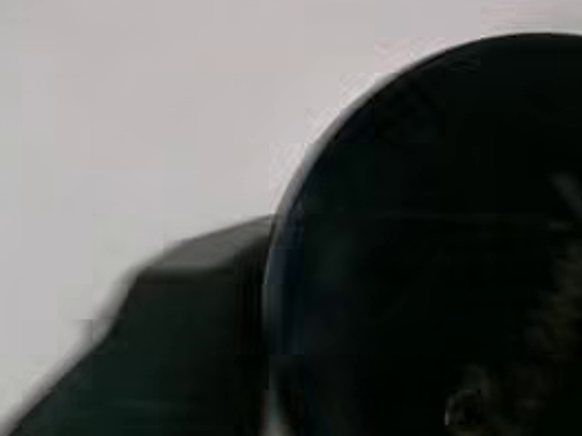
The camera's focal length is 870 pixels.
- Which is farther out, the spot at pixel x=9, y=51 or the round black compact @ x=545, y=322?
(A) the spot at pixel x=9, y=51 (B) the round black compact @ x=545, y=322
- (A) the spot at pixel x=9, y=51
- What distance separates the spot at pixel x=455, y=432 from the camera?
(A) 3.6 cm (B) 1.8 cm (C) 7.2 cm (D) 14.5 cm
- (C) 7.2 cm
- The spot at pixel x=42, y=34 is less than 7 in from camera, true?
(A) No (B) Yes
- (B) Yes
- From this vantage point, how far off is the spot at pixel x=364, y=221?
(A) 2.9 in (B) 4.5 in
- (A) 2.9 in
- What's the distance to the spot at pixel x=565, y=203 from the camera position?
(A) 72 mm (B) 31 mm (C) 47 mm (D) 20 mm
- (A) 72 mm
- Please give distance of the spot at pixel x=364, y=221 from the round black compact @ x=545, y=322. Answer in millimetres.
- 18 mm.
